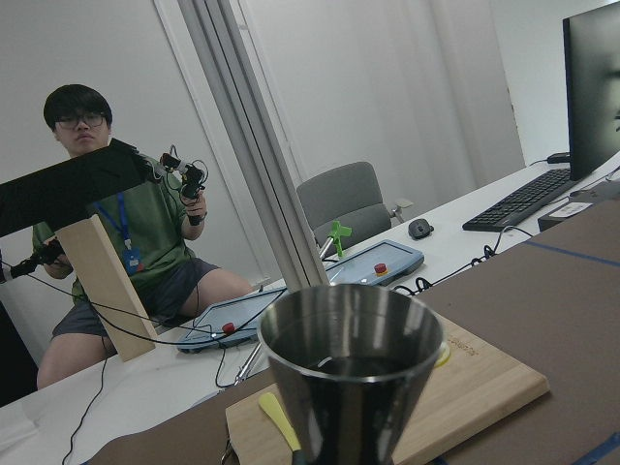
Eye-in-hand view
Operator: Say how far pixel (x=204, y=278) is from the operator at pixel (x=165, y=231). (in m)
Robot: Looks like 0.27 metres.
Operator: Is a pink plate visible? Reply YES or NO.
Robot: NO
